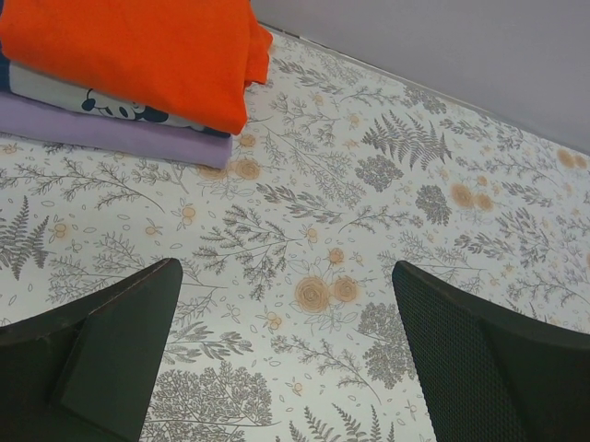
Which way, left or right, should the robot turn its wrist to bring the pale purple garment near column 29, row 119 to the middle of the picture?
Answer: left
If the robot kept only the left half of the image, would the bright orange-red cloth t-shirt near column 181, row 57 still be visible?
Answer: yes
